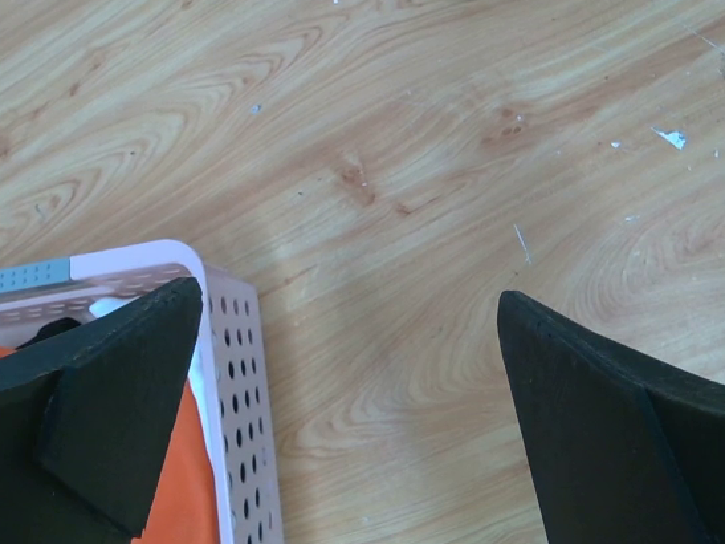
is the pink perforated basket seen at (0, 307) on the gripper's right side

No.

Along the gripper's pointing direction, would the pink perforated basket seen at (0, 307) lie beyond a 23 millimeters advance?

Yes.

